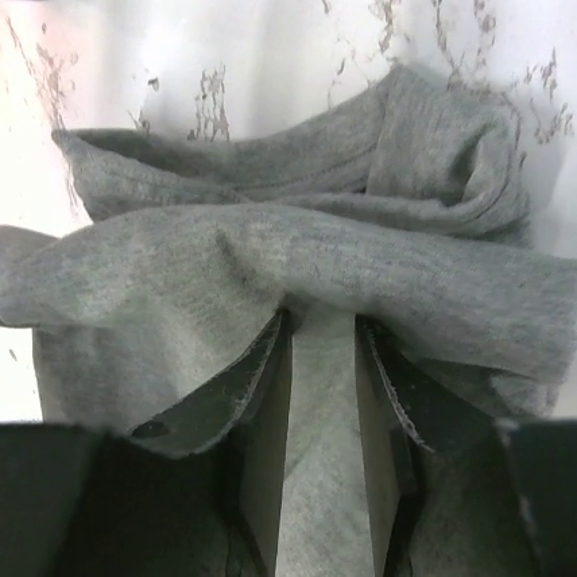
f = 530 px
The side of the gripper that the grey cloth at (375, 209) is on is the right.
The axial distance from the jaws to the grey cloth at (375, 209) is 2 centimetres.
